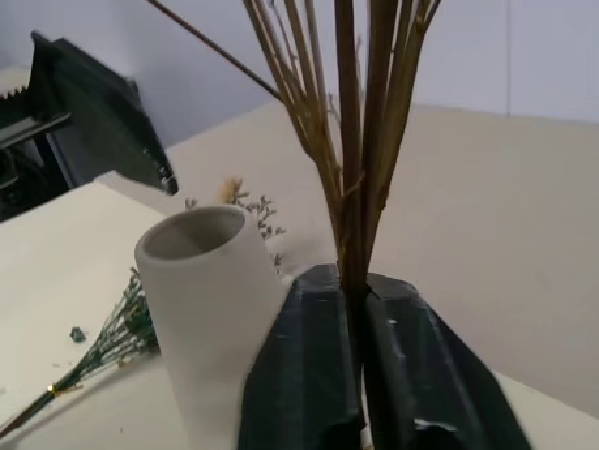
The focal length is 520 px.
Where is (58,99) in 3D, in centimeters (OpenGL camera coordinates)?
(-7.2, 3.7, -15.4)

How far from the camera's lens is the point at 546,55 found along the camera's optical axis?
1.846ft

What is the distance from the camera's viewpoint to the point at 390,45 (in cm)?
7.5

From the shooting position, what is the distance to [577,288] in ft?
1.21

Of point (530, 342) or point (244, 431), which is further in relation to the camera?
point (530, 342)

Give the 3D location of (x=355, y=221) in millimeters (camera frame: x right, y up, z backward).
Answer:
(9, 1, -84)

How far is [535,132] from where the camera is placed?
2.032 ft

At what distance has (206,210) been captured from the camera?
25.8cm

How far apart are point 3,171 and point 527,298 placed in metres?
0.34

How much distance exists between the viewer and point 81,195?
0.71 meters

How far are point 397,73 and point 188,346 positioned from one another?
19.6 centimetres

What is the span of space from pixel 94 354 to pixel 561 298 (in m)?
0.34

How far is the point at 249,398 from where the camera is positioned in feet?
0.21

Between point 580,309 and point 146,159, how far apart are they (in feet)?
1.07

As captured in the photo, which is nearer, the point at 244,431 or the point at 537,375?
the point at 244,431

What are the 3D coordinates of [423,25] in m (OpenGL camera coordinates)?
(0.018, 0.029, -0.075)

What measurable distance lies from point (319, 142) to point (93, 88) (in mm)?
86

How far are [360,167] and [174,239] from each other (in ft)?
0.62

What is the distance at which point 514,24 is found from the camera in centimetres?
57.2

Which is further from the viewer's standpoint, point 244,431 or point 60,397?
point 60,397

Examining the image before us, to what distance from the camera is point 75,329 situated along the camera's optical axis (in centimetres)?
42.3

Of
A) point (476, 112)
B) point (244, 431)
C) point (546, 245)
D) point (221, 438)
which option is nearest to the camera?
point (244, 431)

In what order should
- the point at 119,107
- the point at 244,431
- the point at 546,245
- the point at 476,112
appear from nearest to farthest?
the point at 244,431 < the point at 119,107 < the point at 546,245 < the point at 476,112
